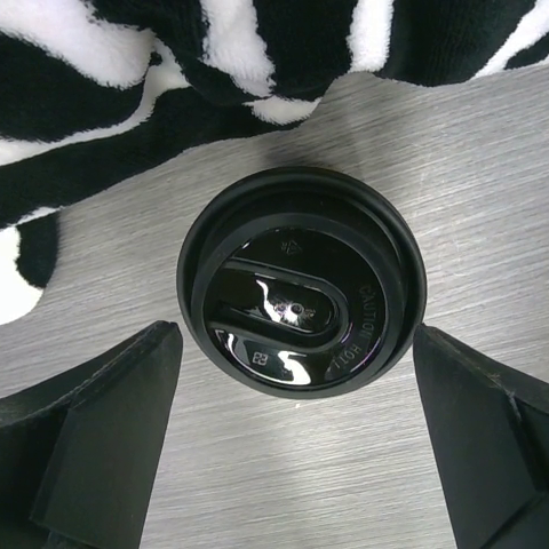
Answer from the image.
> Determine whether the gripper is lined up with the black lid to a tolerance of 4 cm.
Yes.
